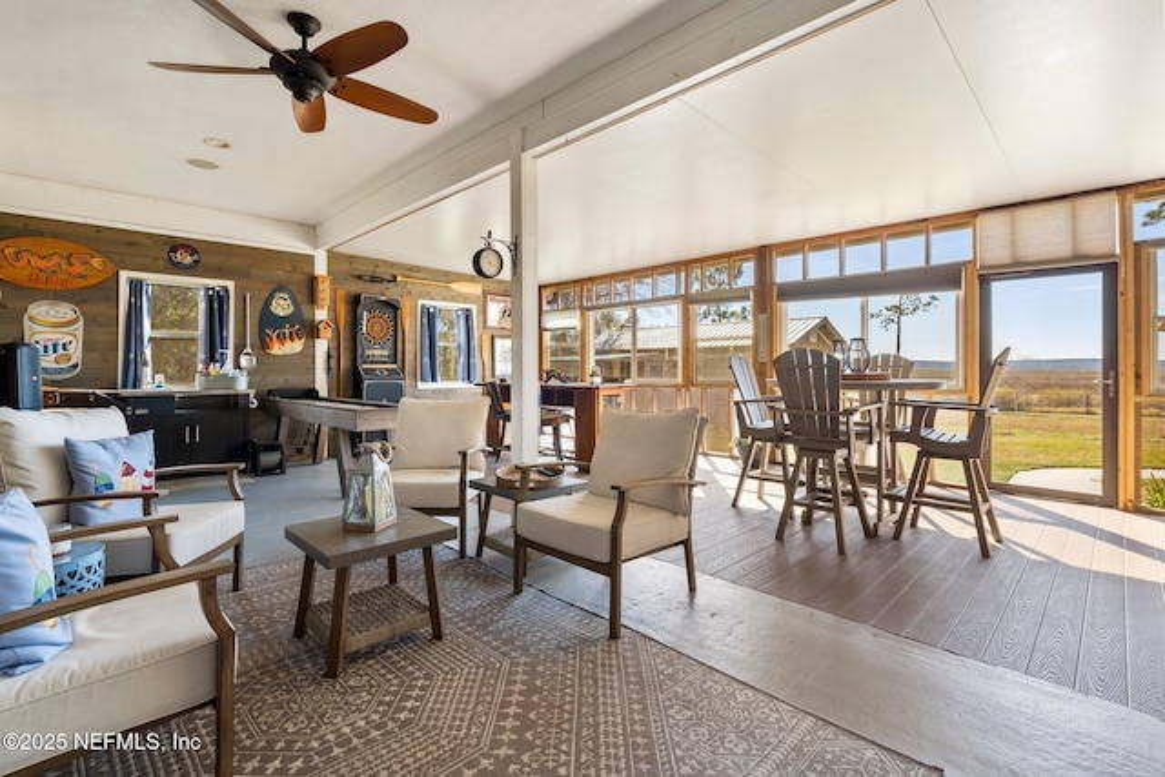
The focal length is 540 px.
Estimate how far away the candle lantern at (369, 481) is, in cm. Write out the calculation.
Endpoints: (369, 443), (369, 532)
Real size ≈ 35.9 cm
Size in pixels = 532 − 443 = 89 px
Distance from the camera = focal length × real size / size in pixels = 540 × 35.9 / 89 = 217.8 cm
